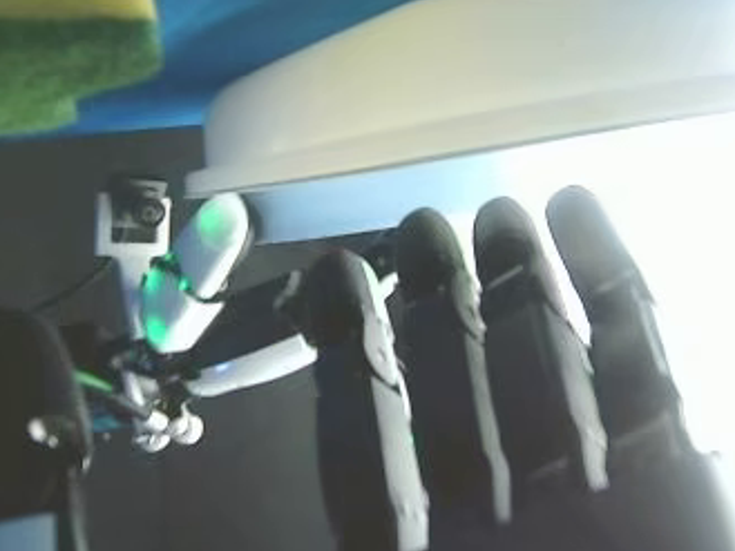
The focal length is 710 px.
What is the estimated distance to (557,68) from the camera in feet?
0.579

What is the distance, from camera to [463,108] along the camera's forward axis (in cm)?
18.4

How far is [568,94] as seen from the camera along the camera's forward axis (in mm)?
174

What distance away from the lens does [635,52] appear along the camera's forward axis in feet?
0.576
